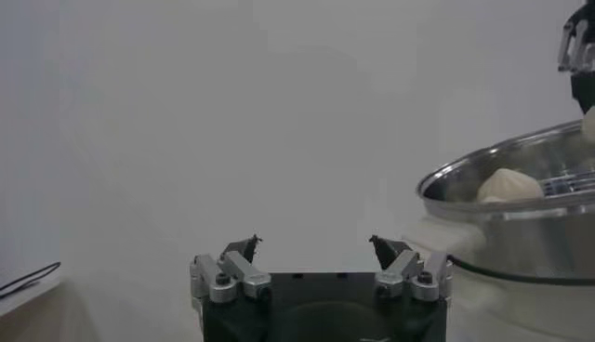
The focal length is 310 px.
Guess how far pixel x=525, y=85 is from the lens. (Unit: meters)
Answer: 0.561
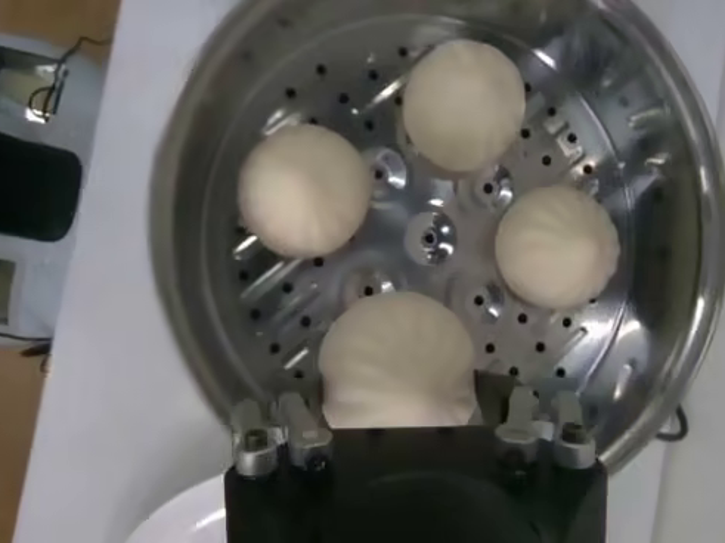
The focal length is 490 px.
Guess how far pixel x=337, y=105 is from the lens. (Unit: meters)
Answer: 0.309
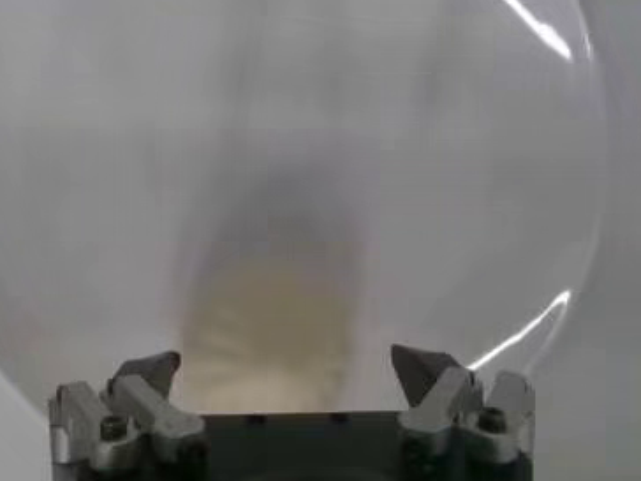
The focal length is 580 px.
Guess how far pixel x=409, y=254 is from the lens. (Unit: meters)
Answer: 0.303
